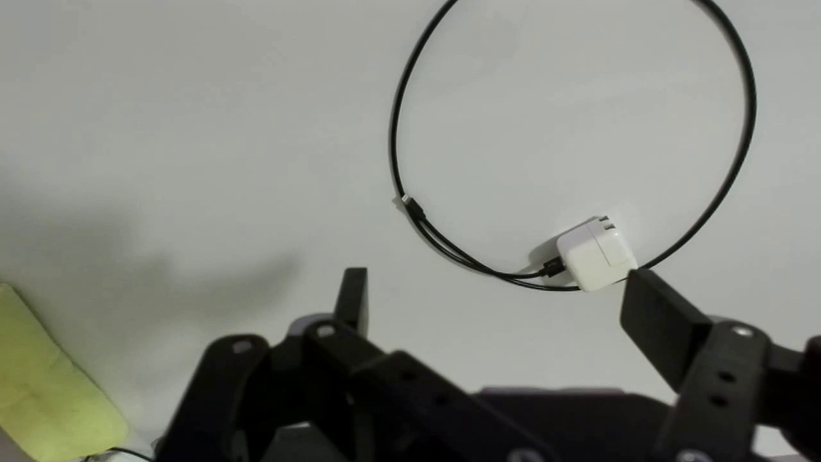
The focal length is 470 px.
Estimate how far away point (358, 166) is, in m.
0.36
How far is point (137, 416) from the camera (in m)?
0.52
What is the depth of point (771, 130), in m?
0.34
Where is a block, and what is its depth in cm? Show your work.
Pixel: (596, 255)
Opposite edges: (581, 225), (611, 283)
Span in the image = √((611 - 581)² + (283 - 225)²) = 65 px
True span ≈ 5.1 cm
Depth = focal length · true span / span in the image = 470 · 5.1 / 65 = 36.9 cm
